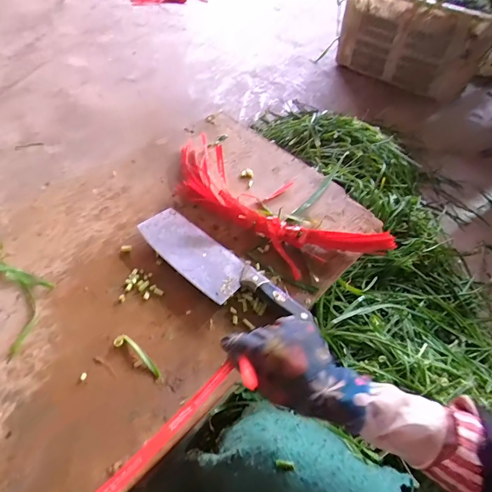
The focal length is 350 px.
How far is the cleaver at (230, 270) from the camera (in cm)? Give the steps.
Edges: (161, 212), (311, 321)
Real size ≈ 26.2 cm
Size in the image = √((311 − 161)² + (321 − 212)²) = 185 px
Distance from the camera = focal length × real size ÷ size in the image = 350 × 26.2 ÷ 185 = 49.6 cm
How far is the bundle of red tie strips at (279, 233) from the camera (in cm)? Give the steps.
Edges: (183, 146), (383, 252)
Real size ≈ 36.7 cm
Size in the image = √((383 − 183)² + (252 − 146)²) = 226 px
Distance from the camera = focal length × real size ÷ size in the image = 350 × 36.7 ÷ 226 = 56.8 cm
